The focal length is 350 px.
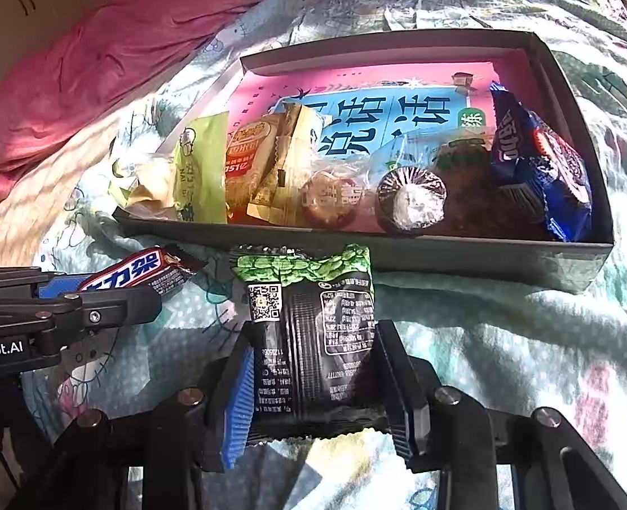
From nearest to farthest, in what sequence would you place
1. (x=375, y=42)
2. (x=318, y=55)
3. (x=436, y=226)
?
(x=436, y=226) < (x=375, y=42) < (x=318, y=55)

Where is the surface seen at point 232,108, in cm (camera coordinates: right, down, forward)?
(-8.0, -14.2, 31.0)

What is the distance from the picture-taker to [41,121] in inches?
18.85

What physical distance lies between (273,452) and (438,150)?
165mm

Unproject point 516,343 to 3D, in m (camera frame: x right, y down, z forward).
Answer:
(0.089, 0.040, 0.130)

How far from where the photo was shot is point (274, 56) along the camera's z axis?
0.315 metres

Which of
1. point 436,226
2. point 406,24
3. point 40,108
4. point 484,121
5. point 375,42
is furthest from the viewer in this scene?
point 40,108

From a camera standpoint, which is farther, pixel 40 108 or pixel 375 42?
pixel 40 108

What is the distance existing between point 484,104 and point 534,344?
172mm

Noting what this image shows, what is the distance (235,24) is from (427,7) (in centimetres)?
31.8

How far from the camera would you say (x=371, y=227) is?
0.511ft

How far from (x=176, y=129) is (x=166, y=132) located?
83mm

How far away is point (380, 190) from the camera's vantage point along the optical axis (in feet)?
0.423

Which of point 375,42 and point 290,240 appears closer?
point 290,240

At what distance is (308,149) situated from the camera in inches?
7.94

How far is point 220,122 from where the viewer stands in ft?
0.639

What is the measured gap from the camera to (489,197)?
0.136 meters

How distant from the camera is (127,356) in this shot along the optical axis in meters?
0.191

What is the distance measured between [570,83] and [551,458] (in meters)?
0.291

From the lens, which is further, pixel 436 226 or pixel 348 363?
pixel 436 226

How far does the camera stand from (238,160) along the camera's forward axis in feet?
0.721

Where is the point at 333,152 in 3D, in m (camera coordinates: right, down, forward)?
(0.013, -0.070, 0.227)

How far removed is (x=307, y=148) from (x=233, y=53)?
34.2cm
